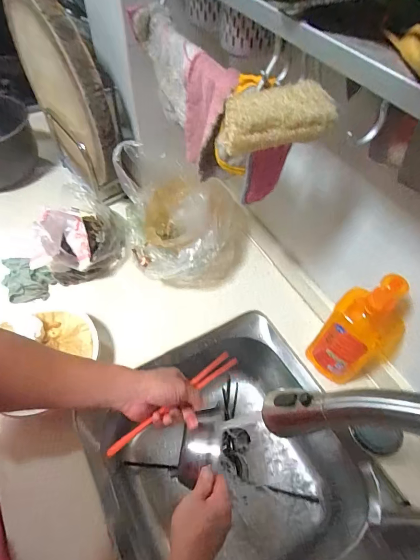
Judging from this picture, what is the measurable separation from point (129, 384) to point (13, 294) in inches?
15.53

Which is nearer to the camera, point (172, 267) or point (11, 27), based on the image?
point (172, 267)

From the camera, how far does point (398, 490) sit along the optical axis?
49.7 centimetres

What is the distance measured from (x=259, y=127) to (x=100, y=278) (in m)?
0.516

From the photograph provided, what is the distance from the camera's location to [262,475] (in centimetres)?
69.8

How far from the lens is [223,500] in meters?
0.441

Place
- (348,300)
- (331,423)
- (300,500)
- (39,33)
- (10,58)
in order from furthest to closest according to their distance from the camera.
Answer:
(10,58) > (300,500) > (39,33) > (348,300) > (331,423)

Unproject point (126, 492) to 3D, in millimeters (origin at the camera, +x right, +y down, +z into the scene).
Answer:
(-165, 419, 654)

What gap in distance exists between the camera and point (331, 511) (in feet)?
2.170

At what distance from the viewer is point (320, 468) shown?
719 millimetres

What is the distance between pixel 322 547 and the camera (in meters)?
0.616

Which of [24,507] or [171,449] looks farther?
[171,449]

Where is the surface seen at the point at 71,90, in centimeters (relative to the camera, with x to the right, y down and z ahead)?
(-25.9, -35.5, 62.1)

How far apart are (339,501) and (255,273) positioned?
495 mm

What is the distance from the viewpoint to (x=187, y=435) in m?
0.537

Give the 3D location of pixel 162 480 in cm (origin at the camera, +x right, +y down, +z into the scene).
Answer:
(-9.8, 41.0, 67.8)

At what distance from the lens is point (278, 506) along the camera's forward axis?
66.5 centimetres

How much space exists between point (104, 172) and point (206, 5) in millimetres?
389

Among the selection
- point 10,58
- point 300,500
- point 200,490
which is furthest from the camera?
point 10,58

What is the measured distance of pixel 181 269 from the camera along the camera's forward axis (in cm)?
63.4

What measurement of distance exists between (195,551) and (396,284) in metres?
0.399

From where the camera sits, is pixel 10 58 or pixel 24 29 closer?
pixel 24 29

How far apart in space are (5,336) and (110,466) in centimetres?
42.9
